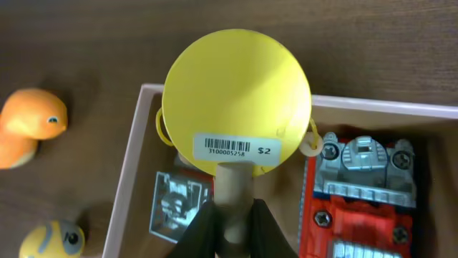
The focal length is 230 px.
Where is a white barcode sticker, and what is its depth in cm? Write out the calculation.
Location: (222, 147)
Endpoints: (193, 145), (280, 153)
Apparent size = √((280 - 193)² + (153 - 145)²) = 87 px
Real size ≈ 3.1 cm
Distance = focal length · real size / apparent size = 230 · 3.1 / 87 = 8.2 cm
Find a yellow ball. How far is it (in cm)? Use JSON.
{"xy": [54, 241], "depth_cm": 24.6}
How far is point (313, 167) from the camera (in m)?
0.16
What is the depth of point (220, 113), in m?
0.08
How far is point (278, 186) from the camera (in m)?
0.22
